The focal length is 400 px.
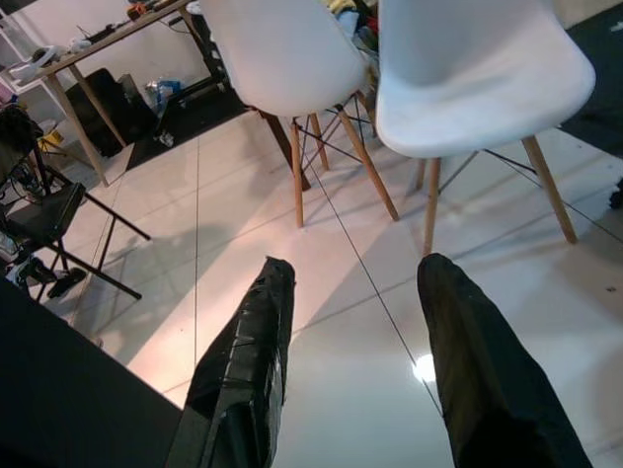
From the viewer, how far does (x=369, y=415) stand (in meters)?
0.832

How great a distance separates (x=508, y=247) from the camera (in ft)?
3.273

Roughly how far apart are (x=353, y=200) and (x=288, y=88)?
1.581ft

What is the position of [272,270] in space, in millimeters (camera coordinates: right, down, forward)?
(-9, 9, 98)

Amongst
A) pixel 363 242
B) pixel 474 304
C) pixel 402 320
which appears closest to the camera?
pixel 474 304

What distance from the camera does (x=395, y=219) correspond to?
1.229 metres

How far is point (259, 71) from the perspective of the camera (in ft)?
3.337

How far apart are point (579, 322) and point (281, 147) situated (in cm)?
103.2

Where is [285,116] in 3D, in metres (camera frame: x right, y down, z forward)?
(-0.069, -0.322, 1.107)

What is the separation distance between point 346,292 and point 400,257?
7.03 inches

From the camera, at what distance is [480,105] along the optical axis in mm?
823

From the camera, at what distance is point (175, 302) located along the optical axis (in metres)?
1.321

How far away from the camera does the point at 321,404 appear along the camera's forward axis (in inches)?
34.96

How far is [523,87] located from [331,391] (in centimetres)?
75.6

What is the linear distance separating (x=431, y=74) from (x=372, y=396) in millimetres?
760

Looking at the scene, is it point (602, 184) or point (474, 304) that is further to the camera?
point (602, 184)

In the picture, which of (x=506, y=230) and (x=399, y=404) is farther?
(x=506, y=230)

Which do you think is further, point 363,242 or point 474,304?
point 363,242

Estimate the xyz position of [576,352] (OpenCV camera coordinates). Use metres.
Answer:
(0.522, 0.235, 0.791)

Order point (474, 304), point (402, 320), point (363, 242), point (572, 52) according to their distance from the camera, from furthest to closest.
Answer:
point (363, 242), point (402, 320), point (572, 52), point (474, 304)

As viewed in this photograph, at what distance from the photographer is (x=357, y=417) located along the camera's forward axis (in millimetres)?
838

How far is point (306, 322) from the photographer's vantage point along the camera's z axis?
3.505 feet

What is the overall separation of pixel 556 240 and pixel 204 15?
3.282 ft
